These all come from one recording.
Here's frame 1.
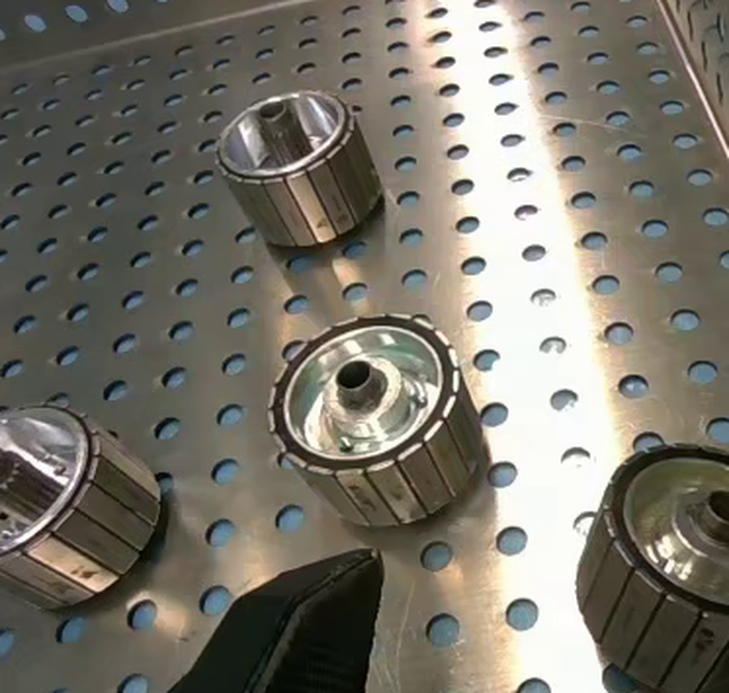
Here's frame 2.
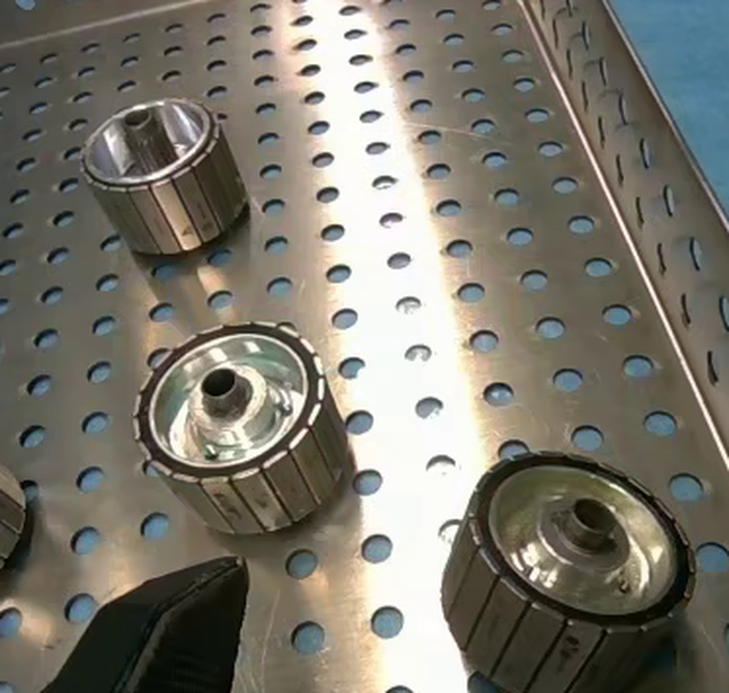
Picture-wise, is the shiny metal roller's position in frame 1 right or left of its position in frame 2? right
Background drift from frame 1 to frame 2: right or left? left
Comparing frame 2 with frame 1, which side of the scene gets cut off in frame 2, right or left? left
